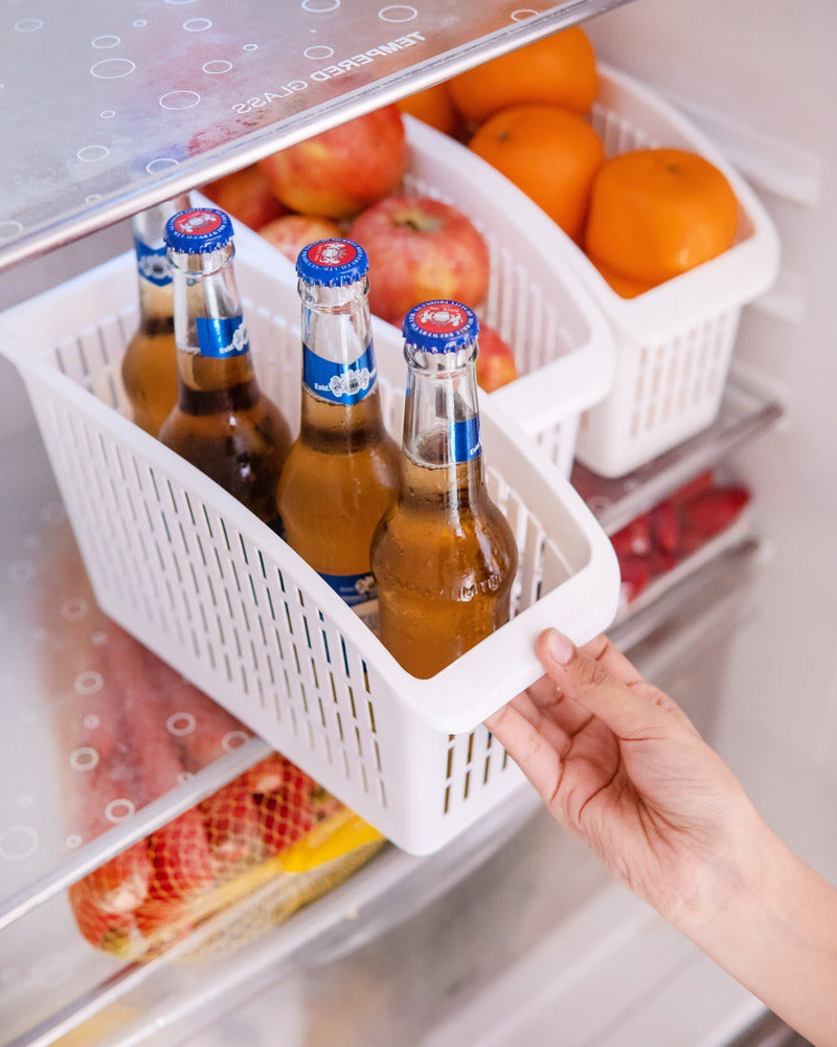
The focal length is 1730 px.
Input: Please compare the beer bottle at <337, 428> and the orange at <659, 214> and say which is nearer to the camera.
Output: the beer bottle
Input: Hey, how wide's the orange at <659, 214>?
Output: about 79 mm
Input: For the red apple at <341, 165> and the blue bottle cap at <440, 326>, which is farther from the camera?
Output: the red apple
